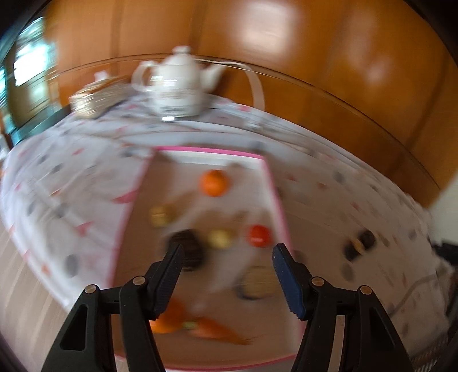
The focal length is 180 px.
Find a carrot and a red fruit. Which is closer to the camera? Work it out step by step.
Carrot: at (217, 328), depth ≈ 13.1 cm
Red fruit: at (259, 235), depth ≈ 20.5 cm
Depths: 13.1 < 20.5
Closer to the camera: carrot
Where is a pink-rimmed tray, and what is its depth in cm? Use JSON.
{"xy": [270, 183], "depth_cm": 26.2}
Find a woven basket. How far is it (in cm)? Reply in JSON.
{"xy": [94, 100], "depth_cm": 34.7}
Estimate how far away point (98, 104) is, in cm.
37.1
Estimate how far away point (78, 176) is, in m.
0.239
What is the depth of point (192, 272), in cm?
18.2
